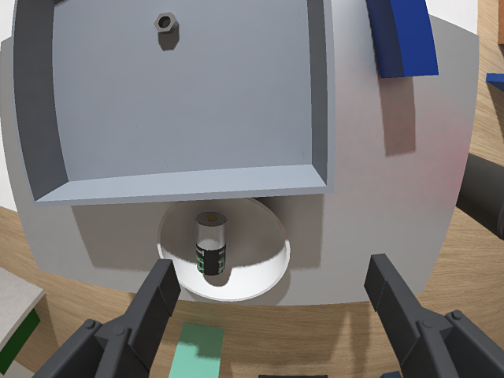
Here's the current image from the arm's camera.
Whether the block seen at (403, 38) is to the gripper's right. yep
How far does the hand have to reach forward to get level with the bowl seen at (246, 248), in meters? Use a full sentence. The gripper's remaining advance to be level with the bowl seen at (246, 248) is 0.097m.
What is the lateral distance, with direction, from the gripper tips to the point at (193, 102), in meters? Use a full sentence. The left-right offset of the point at (193, 102) with respect to the end effector is 0.060m to the left.
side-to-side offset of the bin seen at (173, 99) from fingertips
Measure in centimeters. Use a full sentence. The lateral move that lines the hand up with the bin seen at (173, 99) is 7.6cm to the left.
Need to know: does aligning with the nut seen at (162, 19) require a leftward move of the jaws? yep
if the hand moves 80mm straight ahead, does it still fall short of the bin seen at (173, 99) yep
